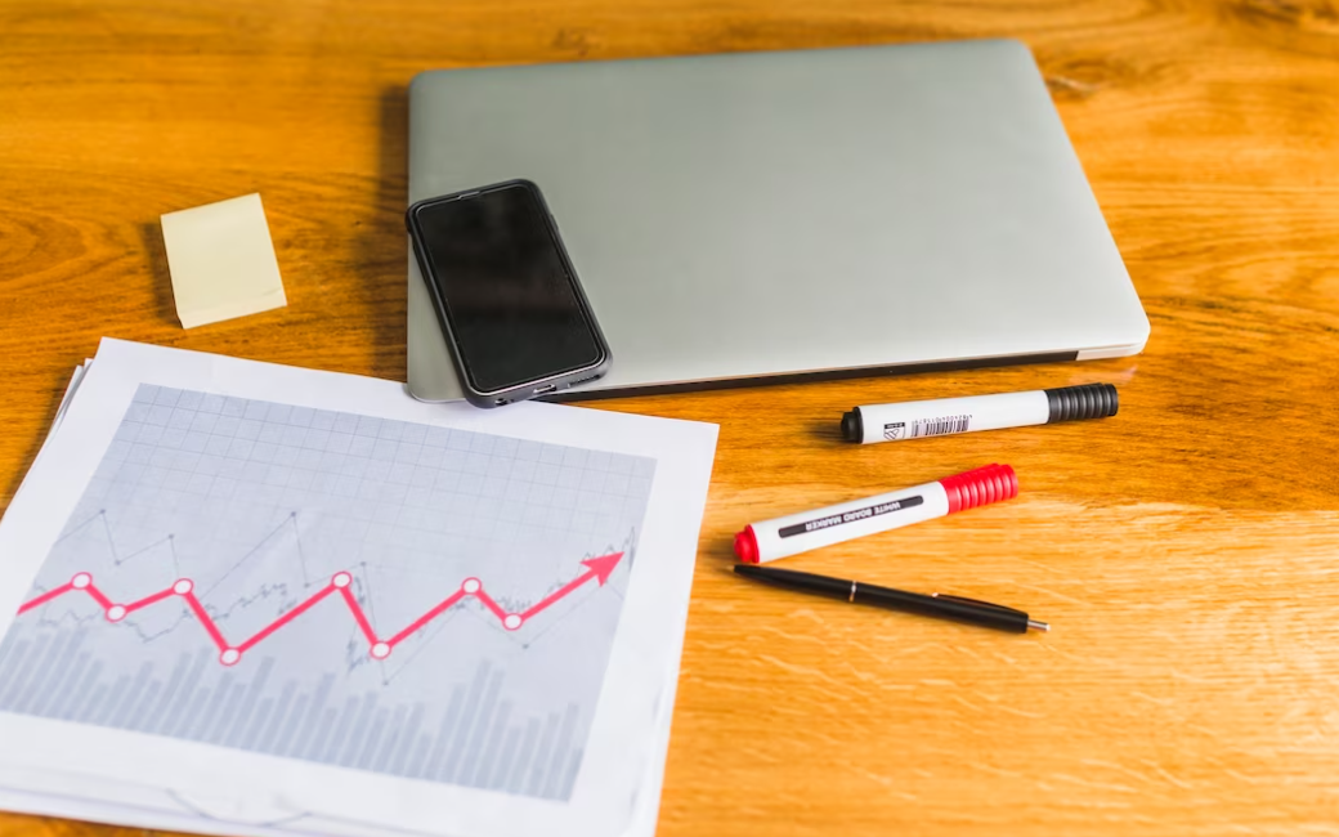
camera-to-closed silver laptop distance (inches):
30
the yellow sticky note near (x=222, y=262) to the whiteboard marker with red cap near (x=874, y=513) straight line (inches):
13
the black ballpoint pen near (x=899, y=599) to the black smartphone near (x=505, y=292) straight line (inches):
9
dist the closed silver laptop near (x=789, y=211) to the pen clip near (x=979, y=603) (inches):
8
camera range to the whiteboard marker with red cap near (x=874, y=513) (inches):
27
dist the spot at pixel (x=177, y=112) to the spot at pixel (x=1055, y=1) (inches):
20
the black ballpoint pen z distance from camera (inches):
27
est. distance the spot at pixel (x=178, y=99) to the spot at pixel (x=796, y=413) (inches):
15
